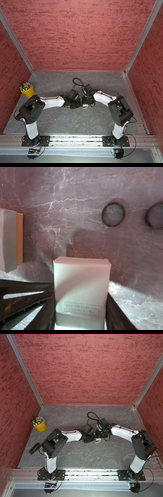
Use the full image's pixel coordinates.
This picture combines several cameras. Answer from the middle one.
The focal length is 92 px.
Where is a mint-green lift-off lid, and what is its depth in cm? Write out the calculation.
Position in the image: (81, 280)
Opposite edges: (54, 293), (107, 293)
Size in the image = 107 - 54 = 53 px
Physical size ≈ 4.7 cm
Depth = focal length * physical size / size in the image = 92 * 4.7 / 53 = 8.2 cm
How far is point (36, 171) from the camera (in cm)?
11.8
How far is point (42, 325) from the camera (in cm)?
6.2
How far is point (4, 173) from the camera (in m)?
0.134
